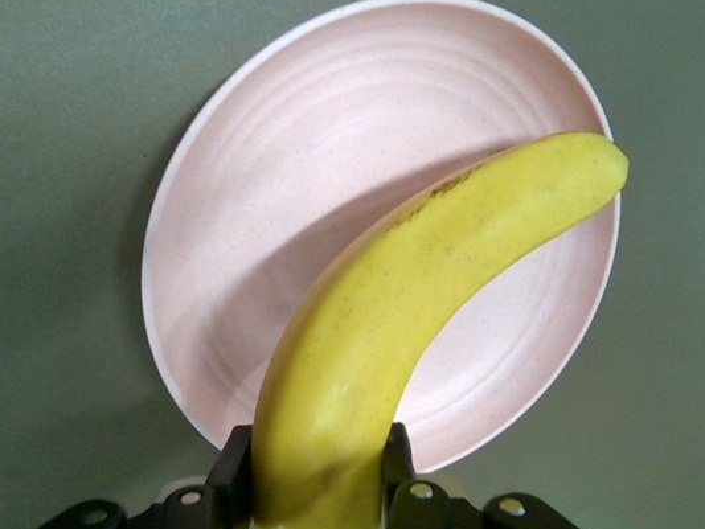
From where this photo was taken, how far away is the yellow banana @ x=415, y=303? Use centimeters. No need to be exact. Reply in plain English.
The camera is separated from the yellow banana @ x=415, y=303 by 14 centimeters.
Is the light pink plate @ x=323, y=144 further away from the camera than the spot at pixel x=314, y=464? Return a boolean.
true
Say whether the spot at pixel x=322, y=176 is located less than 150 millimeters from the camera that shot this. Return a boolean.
false
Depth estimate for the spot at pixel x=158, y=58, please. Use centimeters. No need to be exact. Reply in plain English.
The camera sees the spot at pixel x=158, y=58 at a depth of 16 centimeters.
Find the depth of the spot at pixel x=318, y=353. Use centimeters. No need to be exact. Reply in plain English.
The depth of the spot at pixel x=318, y=353 is 13 centimeters.
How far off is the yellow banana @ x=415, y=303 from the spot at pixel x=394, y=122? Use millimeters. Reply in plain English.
A straight line from the spot at pixel x=394, y=122 to the yellow banana @ x=415, y=303 would be 79 millimeters long.
